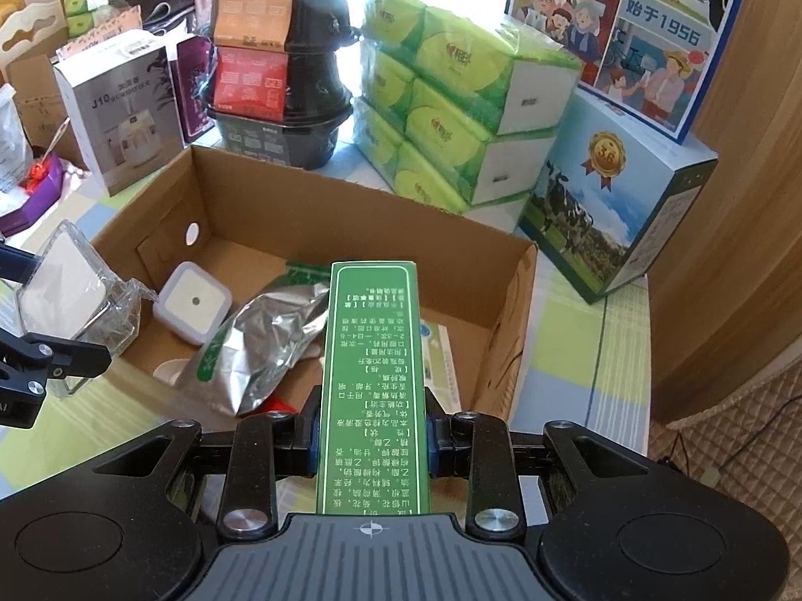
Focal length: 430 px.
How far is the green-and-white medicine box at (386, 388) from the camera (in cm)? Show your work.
Real size: about 2.7 cm
Opposite edges: (323, 387), (424, 389)
Apparent size = sqrt((424 - 323)^2 + (389 - 387)^2) = 101 px
Distance from the camera = focal length * real size / apparent size = 430 * 2.7 / 101 = 11.5 cm
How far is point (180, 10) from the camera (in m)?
1.155
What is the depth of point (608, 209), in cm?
38.5
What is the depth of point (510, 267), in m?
0.349
